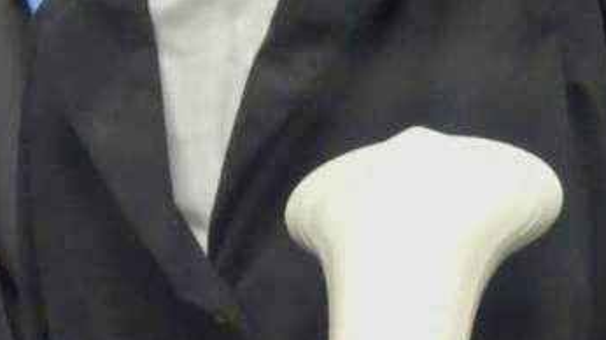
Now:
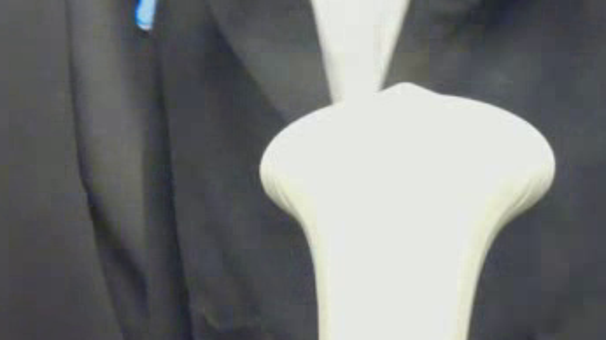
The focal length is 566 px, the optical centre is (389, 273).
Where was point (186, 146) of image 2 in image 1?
[47, 227]
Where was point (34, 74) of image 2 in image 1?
out of view
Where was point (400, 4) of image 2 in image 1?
[240, 81]
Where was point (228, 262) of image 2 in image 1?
out of view
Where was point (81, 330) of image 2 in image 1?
out of view
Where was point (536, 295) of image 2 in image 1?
out of view
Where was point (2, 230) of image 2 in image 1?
out of view
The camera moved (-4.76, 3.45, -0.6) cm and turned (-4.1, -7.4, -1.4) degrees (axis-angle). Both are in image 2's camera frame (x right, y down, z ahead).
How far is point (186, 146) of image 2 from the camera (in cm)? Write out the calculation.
In image 1: (47, 227)
Lens distortion: too large to triangulate
Estimated depth ~ 36.0 cm
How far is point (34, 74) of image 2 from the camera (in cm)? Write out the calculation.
In image 1: out of view, so can't triangulate
Estimated depth ~ 76.6 cm
